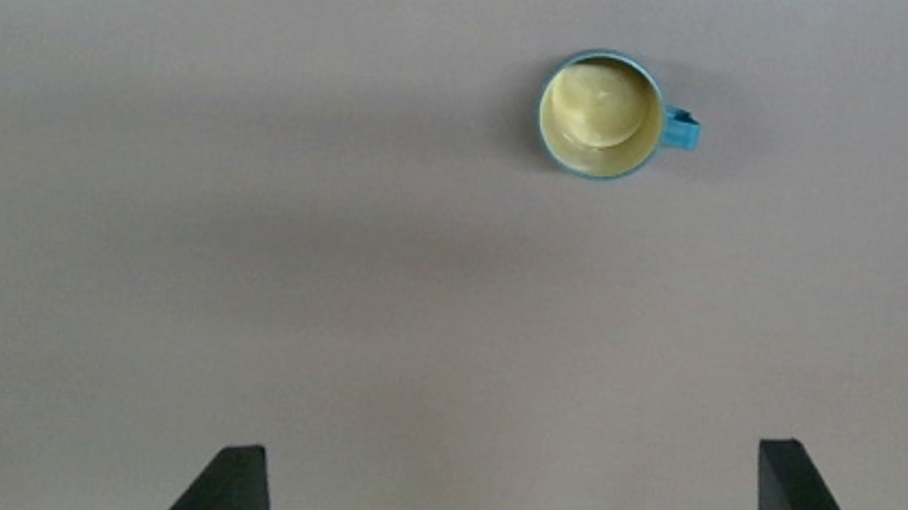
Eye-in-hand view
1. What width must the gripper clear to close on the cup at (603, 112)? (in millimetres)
~94 mm
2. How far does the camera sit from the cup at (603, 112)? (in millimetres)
~610 mm
